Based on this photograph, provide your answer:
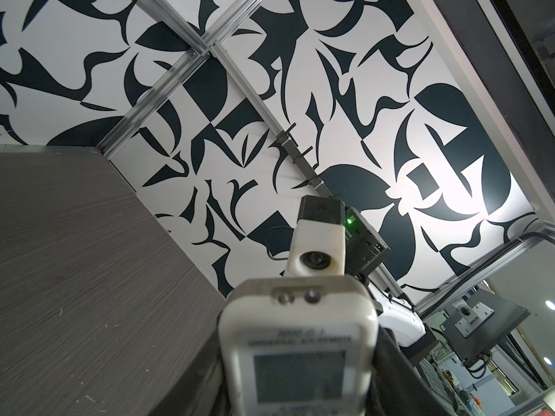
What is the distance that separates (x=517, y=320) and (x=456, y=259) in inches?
7.71

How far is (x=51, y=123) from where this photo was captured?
574mm

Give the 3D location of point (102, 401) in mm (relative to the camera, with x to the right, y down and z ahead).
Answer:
(-267, 279, 397)

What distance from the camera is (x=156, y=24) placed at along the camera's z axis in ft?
1.750

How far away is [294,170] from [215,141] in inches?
10.23

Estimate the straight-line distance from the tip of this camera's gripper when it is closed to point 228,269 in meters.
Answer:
0.755

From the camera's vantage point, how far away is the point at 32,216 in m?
0.475

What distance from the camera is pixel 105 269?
0.524 metres

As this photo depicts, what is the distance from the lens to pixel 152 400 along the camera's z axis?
0.450 meters

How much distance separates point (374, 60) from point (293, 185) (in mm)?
407

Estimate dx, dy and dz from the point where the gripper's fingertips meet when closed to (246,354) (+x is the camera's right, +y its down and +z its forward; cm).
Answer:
(-1.7, -0.3, -1.7)

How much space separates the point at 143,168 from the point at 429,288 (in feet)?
3.280

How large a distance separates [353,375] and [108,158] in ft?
2.960

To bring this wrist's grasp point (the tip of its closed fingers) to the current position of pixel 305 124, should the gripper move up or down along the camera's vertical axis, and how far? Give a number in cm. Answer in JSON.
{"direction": "up", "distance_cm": 28.3}

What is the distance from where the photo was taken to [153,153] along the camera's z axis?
29.98 inches

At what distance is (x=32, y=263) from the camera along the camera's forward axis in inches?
17.02

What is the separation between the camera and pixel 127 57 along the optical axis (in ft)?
1.832

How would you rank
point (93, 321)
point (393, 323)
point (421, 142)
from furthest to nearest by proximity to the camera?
point (421, 142)
point (93, 321)
point (393, 323)

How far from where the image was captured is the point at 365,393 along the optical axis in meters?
0.081

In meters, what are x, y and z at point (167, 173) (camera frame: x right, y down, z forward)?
(-0.347, -0.106, 0.770)

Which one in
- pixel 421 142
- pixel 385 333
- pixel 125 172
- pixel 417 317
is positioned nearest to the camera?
pixel 385 333

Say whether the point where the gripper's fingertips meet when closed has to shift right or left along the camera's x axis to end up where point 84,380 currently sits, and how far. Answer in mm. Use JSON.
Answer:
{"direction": "left", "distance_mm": 302}

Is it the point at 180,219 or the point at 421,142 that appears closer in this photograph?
the point at 421,142

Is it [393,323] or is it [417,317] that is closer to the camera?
[393,323]

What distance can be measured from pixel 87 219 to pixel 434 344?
0.742 m

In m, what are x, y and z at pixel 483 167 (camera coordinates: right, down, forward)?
(0.622, -0.113, 0.645)

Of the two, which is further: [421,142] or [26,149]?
[421,142]
